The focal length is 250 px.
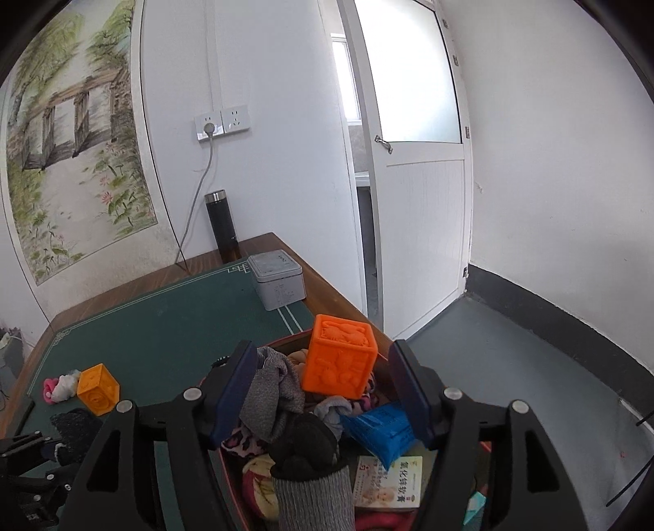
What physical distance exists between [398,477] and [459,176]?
1389mm

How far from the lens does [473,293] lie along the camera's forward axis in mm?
1501

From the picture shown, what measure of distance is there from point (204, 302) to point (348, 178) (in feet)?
2.282

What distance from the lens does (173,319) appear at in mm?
449

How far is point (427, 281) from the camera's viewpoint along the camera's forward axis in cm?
124.7

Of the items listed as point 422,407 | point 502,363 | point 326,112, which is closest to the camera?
point 422,407

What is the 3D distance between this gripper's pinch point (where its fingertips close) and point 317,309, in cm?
29.8

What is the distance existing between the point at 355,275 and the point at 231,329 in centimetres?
76.3

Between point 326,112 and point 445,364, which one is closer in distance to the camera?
point 326,112

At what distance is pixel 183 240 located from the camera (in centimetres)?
74.3

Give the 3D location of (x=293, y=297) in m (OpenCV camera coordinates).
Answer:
(-0.051, 0.034, 0.445)

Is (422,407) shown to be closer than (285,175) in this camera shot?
Yes

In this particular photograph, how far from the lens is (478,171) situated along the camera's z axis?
1.151m

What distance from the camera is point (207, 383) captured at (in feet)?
0.261

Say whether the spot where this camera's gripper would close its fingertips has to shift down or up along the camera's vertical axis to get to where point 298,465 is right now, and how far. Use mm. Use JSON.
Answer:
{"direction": "down", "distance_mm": 80}

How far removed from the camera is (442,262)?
127.2 centimetres

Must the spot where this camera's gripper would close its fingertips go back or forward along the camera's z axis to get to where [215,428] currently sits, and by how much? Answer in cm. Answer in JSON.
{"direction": "back", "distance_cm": 6.7}

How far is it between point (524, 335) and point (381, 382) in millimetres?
1460

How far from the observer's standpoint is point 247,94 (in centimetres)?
62.7

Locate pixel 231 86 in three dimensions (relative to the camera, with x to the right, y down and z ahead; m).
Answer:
(-0.290, -0.620, 0.594)

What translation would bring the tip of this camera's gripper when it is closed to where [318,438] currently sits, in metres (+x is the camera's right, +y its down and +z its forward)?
(-0.003, 0.067, 0.009)

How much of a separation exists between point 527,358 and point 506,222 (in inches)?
30.36

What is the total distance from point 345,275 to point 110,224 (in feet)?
3.106

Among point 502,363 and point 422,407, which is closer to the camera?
point 422,407

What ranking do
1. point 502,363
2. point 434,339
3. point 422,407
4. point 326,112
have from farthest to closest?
point 434,339, point 502,363, point 326,112, point 422,407

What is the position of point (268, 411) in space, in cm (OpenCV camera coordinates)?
(-4.0, 10.0, 16.7)

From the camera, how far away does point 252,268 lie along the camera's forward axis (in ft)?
1.428
